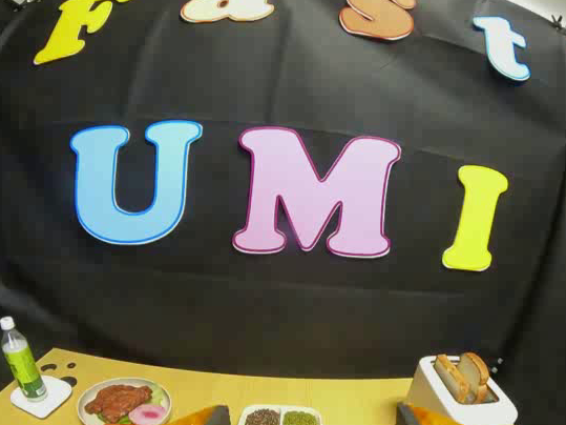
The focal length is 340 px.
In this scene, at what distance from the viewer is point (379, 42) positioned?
75.2cm

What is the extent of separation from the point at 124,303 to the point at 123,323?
0.065 m

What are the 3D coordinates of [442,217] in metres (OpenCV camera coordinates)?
(0.390, 0.001, 0.789)

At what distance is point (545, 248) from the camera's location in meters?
0.818

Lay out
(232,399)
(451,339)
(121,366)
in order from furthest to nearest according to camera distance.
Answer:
(451,339) → (121,366) → (232,399)

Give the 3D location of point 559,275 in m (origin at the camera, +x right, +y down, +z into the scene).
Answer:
(0.816, 0.168, 0.769)

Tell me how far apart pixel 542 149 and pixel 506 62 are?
319 millimetres

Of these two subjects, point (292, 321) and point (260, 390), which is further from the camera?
point (292, 321)

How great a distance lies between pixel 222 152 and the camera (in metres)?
0.757

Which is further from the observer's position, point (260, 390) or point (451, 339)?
point (451, 339)

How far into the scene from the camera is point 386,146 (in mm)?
769

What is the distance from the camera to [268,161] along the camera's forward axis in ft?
2.502

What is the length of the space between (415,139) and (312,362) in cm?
69.3

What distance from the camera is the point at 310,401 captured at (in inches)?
24.72

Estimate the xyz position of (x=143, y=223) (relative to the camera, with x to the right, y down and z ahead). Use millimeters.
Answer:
(-324, 17, 758)

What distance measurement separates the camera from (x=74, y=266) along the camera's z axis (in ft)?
2.497

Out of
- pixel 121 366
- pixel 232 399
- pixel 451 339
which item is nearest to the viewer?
pixel 232 399

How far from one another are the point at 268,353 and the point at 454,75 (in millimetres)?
964

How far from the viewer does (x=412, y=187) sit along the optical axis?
0.780 meters

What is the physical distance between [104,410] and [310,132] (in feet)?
2.629

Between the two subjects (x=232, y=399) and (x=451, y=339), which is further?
(x=451, y=339)

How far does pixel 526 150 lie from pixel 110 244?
112.8cm

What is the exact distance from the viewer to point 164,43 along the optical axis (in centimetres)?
73.0
